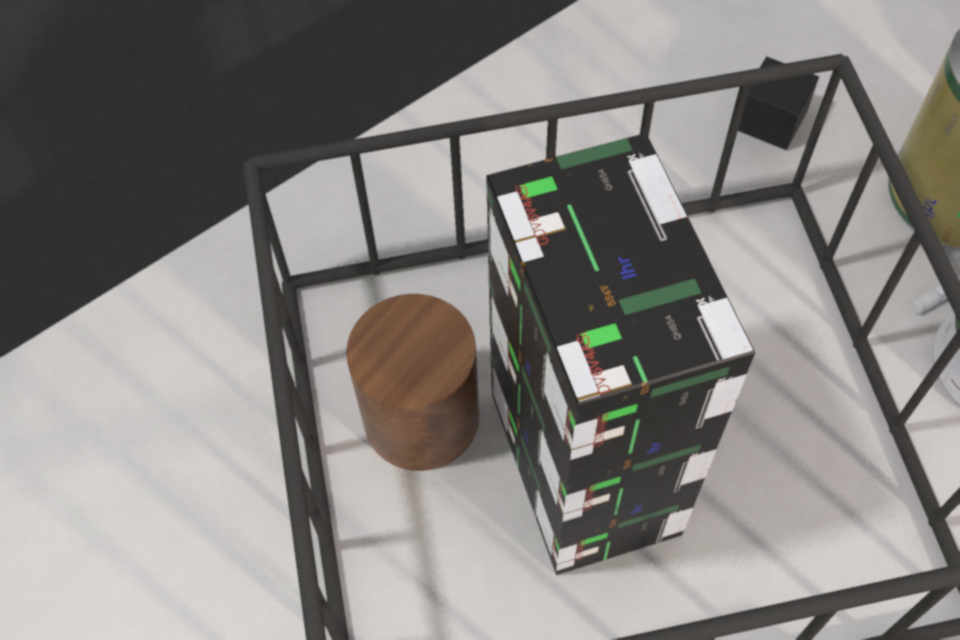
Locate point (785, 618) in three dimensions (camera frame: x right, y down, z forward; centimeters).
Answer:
(10.9, 10.7, 41.0)

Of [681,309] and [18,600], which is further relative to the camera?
[18,600]

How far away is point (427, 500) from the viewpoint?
1.804ft

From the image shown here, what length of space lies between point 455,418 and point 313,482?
0.080 m

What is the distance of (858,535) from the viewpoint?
537 millimetres

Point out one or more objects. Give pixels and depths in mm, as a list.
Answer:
- box (607, 348): 381 mm

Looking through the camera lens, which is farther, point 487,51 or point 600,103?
point 487,51

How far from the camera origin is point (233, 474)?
21.99 inches

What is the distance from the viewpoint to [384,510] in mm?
548

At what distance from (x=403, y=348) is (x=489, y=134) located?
196mm

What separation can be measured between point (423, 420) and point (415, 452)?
3.5 centimetres

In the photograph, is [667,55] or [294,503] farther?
[667,55]

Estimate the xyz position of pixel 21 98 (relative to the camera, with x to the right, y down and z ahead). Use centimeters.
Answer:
(-27.3, -13.2, 68.3)

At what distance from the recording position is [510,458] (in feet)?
1.837

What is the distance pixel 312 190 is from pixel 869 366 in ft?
1.023

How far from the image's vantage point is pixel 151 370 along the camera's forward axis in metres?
0.588

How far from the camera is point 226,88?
2.592 feet

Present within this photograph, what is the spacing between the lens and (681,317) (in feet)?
1.268
